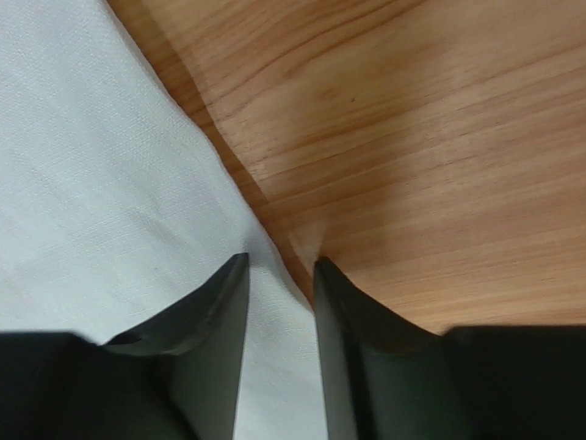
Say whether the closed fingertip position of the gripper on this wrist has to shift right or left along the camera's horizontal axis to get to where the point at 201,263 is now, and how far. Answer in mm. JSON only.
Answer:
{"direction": "left", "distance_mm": 33}

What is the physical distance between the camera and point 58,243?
171 mm

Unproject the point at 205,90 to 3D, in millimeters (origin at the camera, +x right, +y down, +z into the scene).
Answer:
(-29, -42, 127)

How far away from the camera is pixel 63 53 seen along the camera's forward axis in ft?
0.42

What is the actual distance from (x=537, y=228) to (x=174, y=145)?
0.12 meters

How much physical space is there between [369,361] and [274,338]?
135mm

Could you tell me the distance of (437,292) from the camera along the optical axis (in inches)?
5.82

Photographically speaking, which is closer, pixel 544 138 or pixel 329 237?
pixel 544 138

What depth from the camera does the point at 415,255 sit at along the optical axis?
0.466 ft

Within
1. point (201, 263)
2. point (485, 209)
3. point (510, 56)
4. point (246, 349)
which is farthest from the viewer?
point (246, 349)

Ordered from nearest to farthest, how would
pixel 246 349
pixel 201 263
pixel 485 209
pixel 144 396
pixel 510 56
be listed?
pixel 144 396 → pixel 510 56 → pixel 485 209 → pixel 201 263 → pixel 246 349

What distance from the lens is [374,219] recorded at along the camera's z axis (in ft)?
0.45

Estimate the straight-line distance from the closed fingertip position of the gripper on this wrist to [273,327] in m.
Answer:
0.04

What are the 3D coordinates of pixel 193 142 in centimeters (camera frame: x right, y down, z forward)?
(-3.5, -2.7, 13.6)

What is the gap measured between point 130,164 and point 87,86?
0.03 metres

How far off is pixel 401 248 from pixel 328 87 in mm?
62

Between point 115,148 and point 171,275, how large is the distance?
5.7 cm

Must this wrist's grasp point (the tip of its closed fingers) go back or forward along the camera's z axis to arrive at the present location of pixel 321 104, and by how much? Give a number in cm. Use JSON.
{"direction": "back", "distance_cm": 2.7}

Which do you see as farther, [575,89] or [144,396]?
[575,89]

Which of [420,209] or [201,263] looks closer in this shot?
[420,209]

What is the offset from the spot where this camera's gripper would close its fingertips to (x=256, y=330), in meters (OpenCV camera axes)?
(-0.012, 0.032, 0.025)

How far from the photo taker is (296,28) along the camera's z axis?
0.373 feet

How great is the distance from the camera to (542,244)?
0.432 feet

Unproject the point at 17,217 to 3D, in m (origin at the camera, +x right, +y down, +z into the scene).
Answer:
(-0.121, -0.001, 0.168)

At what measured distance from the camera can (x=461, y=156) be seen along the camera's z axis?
123mm

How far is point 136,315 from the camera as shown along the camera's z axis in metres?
0.18

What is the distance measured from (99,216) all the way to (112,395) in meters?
0.14
